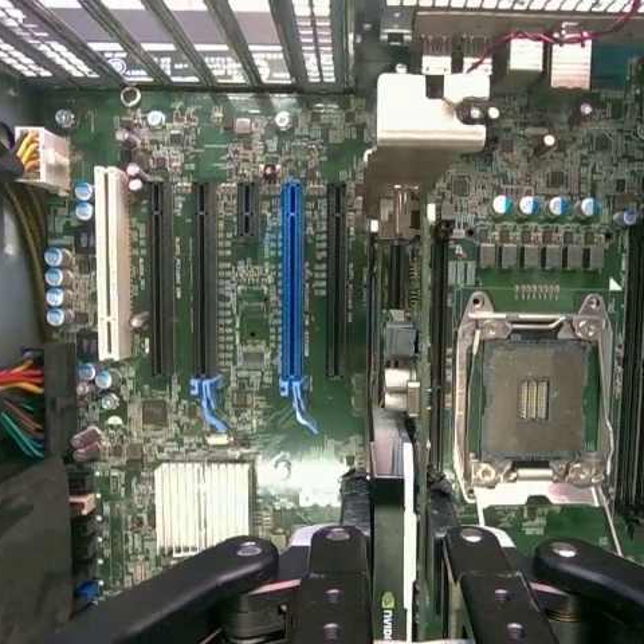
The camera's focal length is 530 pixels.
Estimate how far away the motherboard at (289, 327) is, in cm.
25.2
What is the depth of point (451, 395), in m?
0.254
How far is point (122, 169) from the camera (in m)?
0.242
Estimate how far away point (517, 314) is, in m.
0.250
